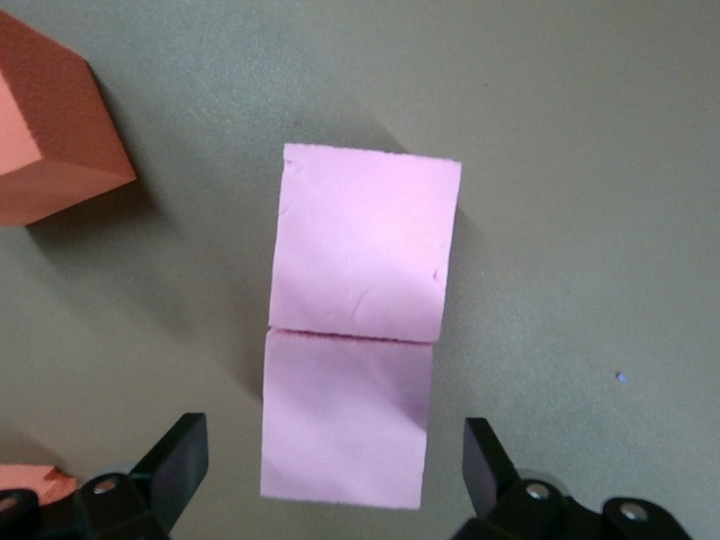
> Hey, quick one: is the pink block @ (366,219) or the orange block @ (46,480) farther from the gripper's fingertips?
orange block
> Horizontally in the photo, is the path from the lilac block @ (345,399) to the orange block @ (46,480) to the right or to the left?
left
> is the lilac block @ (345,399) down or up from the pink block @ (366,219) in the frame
down
